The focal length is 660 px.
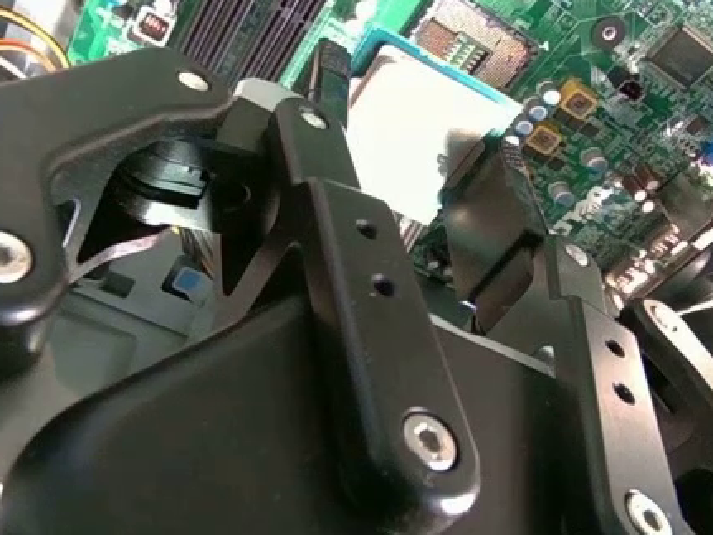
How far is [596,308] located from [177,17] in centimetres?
16.9

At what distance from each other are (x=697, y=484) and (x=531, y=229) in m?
0.056

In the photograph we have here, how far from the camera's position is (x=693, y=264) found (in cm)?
22.4

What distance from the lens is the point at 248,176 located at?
0.377 ft

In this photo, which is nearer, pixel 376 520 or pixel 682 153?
pixel 376 520

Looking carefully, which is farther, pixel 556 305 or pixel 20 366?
pixel 556 305

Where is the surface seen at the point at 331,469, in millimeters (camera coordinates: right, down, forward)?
(-3, 21, 70)

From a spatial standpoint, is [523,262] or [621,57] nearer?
[523,262]

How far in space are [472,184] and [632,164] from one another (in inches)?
4.83

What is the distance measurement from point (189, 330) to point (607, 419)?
27.6 centimetres

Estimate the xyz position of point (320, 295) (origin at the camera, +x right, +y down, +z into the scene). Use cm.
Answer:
(-0.5, 0.4, 8.4)

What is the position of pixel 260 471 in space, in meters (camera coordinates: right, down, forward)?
(-0.010, 0.020, 0.066)

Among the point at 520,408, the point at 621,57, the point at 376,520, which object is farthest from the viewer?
the point at 621,57

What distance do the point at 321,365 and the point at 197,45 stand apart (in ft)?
0.569

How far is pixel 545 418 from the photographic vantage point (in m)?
0.091

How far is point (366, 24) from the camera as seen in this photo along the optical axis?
8.66 inches

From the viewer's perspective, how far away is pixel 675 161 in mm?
255

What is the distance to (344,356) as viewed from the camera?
7.4cm

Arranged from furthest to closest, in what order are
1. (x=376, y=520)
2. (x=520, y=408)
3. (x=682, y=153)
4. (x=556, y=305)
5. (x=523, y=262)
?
(x=682, y=153)
(x=523, y=262)
(x=556, y=305)
(x=520, y=408)
(x=376, y=520)

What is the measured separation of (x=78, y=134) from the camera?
0.086 m

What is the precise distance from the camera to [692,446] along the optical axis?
4.63 inches

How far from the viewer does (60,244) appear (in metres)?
0.073
